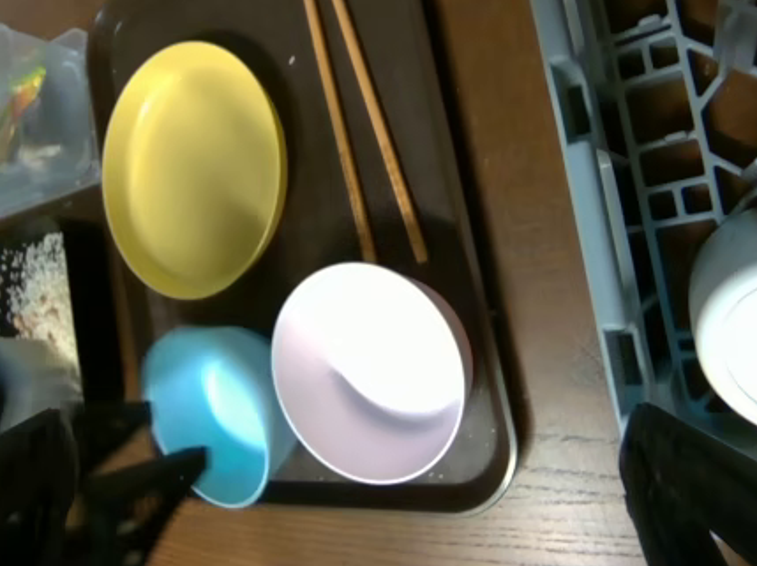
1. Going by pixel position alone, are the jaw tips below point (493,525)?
No.
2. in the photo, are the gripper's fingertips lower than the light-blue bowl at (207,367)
Yes.
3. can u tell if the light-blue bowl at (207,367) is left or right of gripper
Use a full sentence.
In the photo, the light-blue bowl at (207,367) is found to the left of the gripper.
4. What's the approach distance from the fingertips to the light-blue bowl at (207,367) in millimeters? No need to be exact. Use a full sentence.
In the gripper's forward direction, the gap from the tips to the light-blue bowl at (207,367) measures 254 millimetres.
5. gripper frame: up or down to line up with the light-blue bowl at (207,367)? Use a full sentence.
In the gripper's frame, pointing straight at the light-blue bowl at (207,367) requires the gripper to move down.
